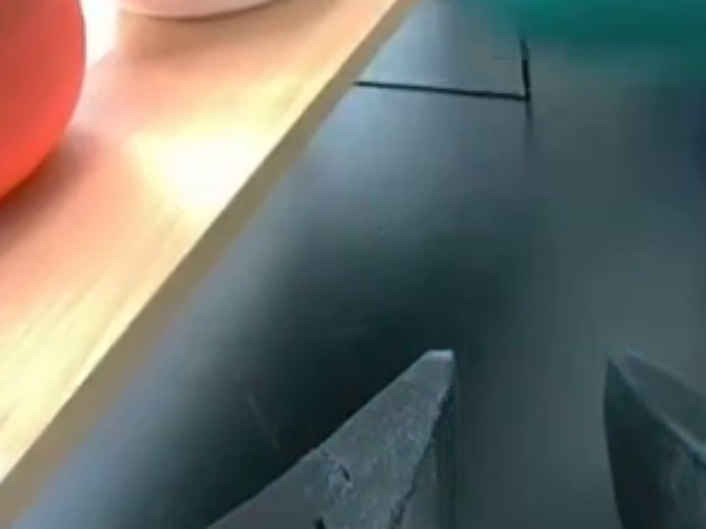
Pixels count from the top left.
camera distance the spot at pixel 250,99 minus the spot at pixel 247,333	-131 mm
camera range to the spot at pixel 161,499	352 mm
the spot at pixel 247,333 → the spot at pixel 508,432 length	148 mm
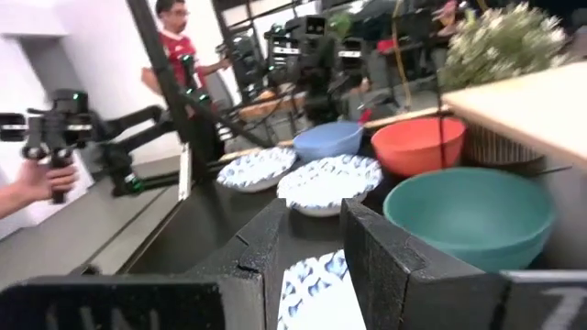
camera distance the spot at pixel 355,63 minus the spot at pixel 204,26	-3284 mm
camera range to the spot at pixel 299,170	638 mm
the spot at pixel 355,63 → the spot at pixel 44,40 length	5286 mm
